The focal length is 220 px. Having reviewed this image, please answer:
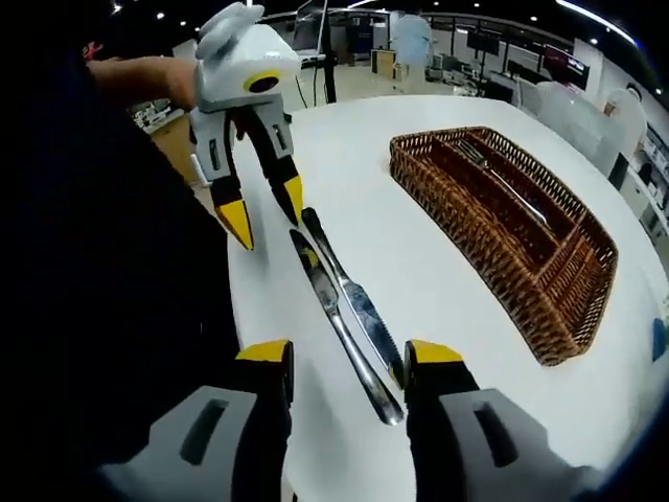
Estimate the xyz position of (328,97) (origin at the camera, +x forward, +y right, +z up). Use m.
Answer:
(0.747, -0.073, 0.587)

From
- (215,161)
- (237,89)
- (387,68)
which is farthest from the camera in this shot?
(387,68)

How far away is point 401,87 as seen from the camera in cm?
321.7

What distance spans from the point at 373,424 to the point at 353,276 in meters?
0.141

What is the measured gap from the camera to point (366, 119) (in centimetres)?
45.9

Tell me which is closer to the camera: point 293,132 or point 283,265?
point 283,265

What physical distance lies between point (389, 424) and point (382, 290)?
0.125 metres

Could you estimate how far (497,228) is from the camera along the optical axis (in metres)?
0.232

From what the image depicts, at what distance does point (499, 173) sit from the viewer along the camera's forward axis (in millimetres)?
286

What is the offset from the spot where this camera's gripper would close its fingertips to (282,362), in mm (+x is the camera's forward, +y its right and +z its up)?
(-48, -38, 6)

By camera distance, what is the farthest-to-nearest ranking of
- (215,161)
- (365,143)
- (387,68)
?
(387,68)
(365,143)
(215,161)

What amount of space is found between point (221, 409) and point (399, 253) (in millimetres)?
212

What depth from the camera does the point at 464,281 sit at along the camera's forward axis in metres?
0.204

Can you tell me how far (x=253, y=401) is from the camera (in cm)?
5.3

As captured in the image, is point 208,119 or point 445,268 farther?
point 445,268

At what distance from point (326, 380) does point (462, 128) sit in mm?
414

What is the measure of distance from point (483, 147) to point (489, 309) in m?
0.267

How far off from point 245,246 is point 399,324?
15.4 centimetres

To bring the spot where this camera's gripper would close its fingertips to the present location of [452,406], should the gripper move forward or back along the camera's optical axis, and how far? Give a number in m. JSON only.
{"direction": "back", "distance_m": 0.078}

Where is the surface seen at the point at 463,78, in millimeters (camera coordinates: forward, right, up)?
(3569, 2756, 3892)

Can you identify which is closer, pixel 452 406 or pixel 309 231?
pixel 452 406

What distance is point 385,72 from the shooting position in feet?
11.718

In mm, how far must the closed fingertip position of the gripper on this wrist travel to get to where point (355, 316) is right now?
64

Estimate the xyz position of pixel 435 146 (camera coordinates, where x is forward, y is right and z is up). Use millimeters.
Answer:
(304, 139, 152)

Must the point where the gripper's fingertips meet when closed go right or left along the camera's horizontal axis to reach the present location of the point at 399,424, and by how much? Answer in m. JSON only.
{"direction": "right", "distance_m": 0.031}

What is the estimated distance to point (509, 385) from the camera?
131 mm

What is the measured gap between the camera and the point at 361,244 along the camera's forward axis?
240 millimetres
